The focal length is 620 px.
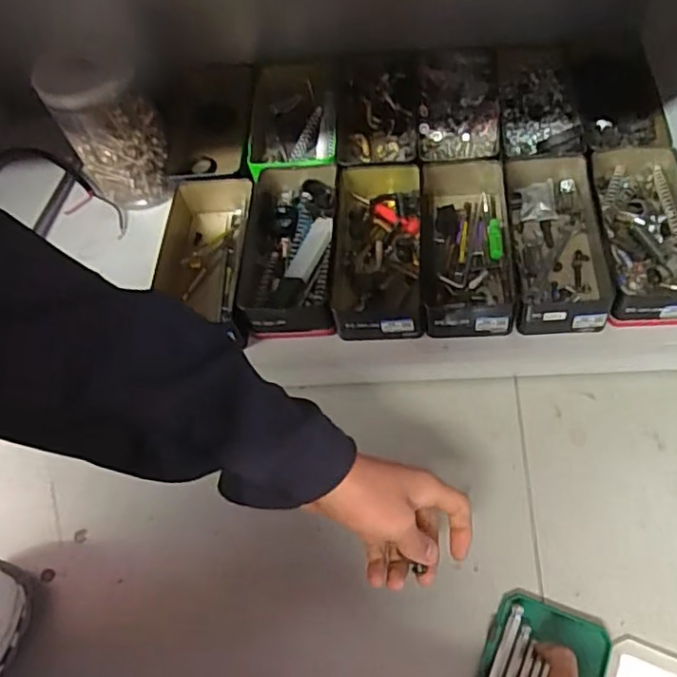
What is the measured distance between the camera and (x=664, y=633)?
486 millimetres

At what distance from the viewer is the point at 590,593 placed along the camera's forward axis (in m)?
0.515

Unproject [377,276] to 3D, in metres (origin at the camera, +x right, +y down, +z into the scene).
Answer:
(0.044, -0.061, 0.634)

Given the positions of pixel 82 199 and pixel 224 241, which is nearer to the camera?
pixel 224 241

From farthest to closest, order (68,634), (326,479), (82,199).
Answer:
(82,199) > (68,634) > (326,479)

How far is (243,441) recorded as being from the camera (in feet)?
1.145

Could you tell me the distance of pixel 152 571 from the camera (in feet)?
1.967

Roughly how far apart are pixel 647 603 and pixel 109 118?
718 millimetres

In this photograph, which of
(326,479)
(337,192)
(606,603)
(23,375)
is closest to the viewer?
(23,375)

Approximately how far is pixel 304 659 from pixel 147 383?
1.095ft

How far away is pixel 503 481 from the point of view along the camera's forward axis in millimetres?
580

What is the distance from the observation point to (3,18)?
0.806m

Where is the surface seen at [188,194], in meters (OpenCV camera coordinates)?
(-0.161, -0.157, 0.724)

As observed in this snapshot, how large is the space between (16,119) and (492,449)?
73.7cm

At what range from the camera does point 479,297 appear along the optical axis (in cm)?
60.4

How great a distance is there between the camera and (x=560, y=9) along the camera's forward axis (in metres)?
0.674

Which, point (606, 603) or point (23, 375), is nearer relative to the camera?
point (23, 375)

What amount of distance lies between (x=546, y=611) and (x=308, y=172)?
506 millimetres

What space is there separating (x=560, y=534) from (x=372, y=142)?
49.0 cm

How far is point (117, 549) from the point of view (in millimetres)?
618

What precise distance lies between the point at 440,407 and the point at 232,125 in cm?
51.2

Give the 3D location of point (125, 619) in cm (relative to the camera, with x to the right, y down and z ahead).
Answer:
(-19.4, 26.2, 58.2)
